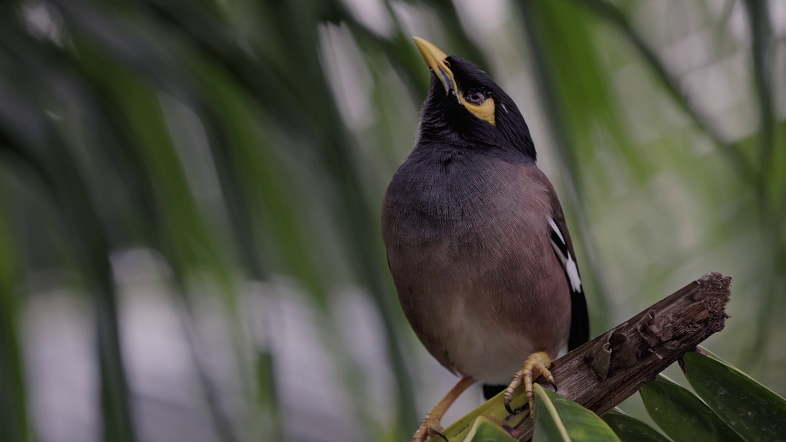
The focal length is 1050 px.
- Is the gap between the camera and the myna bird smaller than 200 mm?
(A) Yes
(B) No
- B
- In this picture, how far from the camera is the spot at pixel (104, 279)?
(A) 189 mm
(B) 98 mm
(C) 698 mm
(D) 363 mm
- D
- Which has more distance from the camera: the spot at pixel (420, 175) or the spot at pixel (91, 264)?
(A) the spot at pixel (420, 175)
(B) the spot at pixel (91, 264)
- A
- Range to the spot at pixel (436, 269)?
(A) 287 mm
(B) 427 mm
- B
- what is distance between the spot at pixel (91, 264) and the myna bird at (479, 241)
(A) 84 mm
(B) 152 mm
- B
